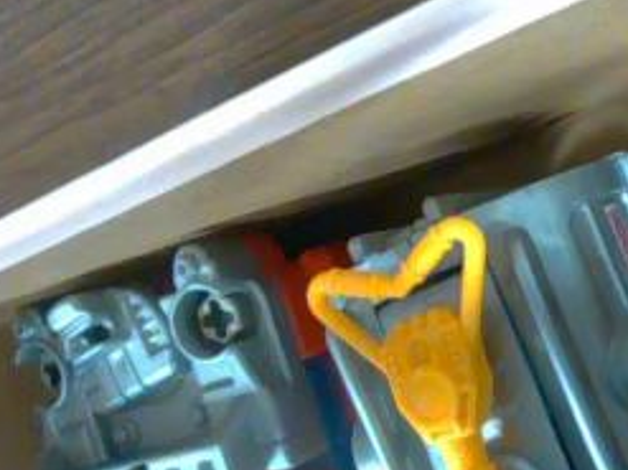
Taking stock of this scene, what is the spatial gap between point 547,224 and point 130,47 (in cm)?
15.2

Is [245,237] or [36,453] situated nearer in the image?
[245,237]

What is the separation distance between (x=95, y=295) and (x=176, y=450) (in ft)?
0.098

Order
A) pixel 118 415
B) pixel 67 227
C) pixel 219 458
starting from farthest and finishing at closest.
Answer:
pixel 118 415
pixel 219 458
pixel 67 227

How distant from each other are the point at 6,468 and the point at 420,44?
0.129 metres

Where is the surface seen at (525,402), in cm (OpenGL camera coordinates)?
(2.6, -2.1, -9.9)

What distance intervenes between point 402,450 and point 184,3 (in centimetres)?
14.1

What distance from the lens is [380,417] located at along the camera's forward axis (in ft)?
0.355

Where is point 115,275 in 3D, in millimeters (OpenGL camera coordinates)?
(-35, -7, -152)

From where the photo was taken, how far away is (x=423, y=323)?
0.097 metres

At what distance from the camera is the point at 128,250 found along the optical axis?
0.437 ft

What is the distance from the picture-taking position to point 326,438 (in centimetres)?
14.5

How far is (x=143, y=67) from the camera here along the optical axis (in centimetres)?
22.1

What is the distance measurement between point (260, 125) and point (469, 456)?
45mm

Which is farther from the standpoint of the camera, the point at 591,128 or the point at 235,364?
the point at 591,128

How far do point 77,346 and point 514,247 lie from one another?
0.283 ft

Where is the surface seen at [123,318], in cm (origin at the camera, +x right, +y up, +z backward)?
(-3.2, -1.5, -14.8)

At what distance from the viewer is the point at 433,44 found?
0.075m

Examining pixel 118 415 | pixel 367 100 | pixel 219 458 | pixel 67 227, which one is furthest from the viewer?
pixel 118 415

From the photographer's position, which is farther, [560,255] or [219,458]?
[219,458]

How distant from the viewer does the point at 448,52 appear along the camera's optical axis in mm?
75

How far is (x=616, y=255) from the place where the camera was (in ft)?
0.325

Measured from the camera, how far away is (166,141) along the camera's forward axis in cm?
9.2
